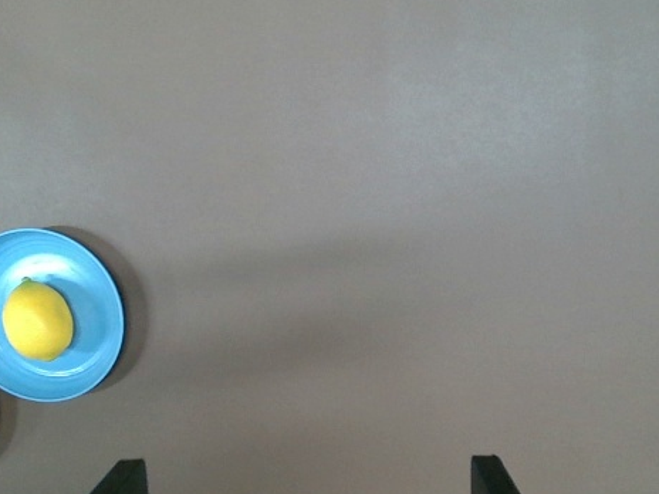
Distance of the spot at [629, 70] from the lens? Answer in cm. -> 53.4 cm, roughly.
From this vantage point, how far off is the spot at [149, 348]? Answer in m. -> Somewhere near 0.631 m.
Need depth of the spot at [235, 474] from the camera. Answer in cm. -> Roughly 64.0 cm from the viewpoint.
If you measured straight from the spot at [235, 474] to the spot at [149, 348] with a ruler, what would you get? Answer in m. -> It's about 0.179 m.
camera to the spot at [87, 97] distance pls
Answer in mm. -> Looks like 601 mm.
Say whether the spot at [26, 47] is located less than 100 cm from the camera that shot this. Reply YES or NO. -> YES
